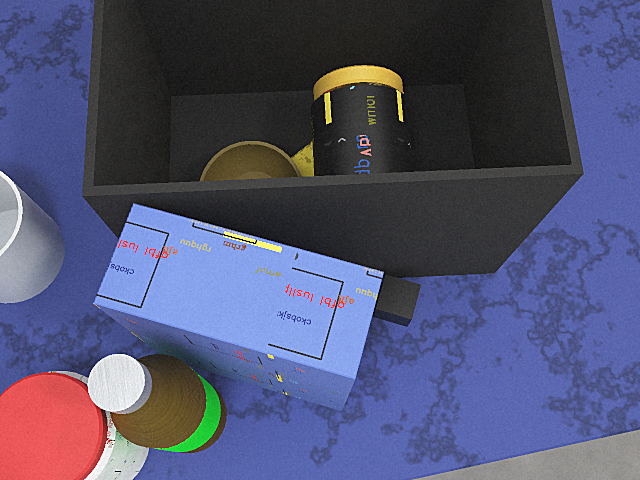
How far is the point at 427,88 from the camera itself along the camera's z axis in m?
0.682

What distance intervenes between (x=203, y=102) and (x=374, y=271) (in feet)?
1.127

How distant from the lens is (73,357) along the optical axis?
60.0 cm

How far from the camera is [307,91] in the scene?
2.233ft

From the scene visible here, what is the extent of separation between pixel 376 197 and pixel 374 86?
5.79 inches

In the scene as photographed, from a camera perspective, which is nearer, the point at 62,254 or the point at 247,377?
the point at 247,377

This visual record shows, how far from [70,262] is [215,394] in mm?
198

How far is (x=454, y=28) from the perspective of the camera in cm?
59.7

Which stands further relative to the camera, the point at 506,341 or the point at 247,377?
the point at 506,341

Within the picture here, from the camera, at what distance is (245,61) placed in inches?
24.72

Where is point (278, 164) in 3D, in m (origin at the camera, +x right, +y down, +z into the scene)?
(-0.037, -0.067, 0.611)

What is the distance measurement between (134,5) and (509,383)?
437 mm

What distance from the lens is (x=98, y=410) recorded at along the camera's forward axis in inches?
18.09

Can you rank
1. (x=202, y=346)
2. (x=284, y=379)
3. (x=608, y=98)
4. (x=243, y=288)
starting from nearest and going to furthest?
(x=243, y=288) < (x=202, y=346) < (x=284, y=379) < (x=608, y=98)

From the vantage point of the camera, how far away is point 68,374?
484mm

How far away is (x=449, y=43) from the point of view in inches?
24.31

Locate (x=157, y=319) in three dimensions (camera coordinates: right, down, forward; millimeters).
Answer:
(-93, 45, 395)
